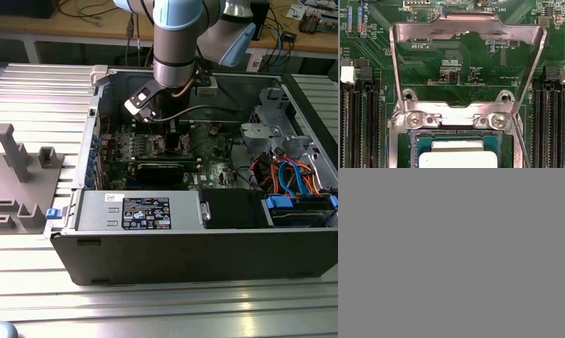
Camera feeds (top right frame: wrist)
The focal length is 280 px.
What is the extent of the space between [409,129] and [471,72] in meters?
0.05

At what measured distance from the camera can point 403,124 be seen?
15.6 cm

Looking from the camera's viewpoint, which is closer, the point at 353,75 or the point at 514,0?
the point at 353,75

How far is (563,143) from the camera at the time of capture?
16.0 centimetres

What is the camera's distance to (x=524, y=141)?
0.15 m

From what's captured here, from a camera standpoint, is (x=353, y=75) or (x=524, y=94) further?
(x=524, y=94)

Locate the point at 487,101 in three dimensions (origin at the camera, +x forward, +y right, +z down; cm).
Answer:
(16.1, 2.0, 1.0)

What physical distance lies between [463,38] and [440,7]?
0.02 m

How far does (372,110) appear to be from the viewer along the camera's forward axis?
155mm

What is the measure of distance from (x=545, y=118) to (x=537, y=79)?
22 millimetres

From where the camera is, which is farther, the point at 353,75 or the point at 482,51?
the point at 482,51

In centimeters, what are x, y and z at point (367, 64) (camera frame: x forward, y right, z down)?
(15.6, -4.9, -1.1)

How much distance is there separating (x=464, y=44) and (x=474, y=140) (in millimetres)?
54

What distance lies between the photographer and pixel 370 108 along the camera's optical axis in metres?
0.15

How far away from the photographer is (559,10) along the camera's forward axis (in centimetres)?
16.2

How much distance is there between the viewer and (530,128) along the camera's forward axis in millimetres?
161

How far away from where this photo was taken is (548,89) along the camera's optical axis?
0.15 meters

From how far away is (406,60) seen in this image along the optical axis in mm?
158

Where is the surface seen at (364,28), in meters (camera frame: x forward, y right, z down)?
(0.156, -0.050, -0.032)

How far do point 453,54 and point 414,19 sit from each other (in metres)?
0.03

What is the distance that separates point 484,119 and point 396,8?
0.08 m
